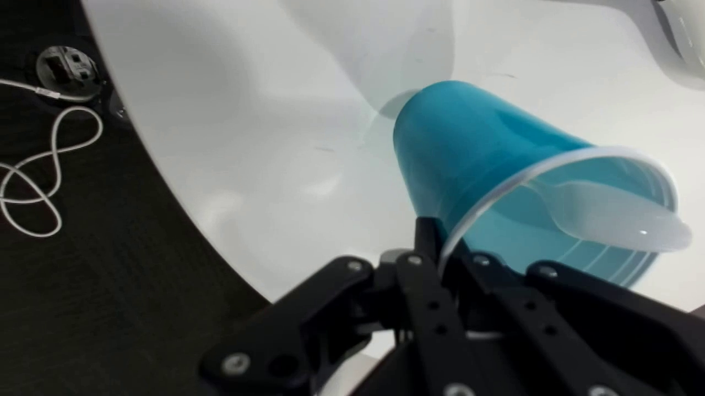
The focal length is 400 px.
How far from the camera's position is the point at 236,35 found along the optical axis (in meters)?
0.22

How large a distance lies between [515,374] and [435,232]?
78 mm

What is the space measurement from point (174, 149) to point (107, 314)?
44.72 inches

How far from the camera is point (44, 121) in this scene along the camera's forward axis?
2.799 ft

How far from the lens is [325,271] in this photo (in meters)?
0.12

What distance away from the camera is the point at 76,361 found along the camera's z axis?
1203 mm

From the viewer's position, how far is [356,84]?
0.26 m

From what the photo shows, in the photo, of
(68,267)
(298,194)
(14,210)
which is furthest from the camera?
(68,267)

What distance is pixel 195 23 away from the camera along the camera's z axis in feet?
0.70

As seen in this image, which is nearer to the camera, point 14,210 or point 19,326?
point 14,210

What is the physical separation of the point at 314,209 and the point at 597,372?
0.784 feet

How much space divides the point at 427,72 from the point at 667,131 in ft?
0.86

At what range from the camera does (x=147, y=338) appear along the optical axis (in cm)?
123.1

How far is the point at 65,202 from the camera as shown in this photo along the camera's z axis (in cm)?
94.8

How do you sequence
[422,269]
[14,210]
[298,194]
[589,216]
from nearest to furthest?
[422,269], [589,216], [298,194], [14,210]

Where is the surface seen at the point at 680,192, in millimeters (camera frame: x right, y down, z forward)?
(345, -7, 430)

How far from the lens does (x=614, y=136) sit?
0.36 meters

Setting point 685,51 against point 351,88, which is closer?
point 351,88

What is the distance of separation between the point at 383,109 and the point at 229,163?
0.11 meters

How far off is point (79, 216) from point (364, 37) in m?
1.00

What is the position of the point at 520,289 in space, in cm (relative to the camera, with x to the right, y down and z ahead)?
(4.3, 2.3, 10.5)

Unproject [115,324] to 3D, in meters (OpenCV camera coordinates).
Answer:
(-0.698, 0.363, 1.172)

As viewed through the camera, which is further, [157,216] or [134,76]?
[157,216]
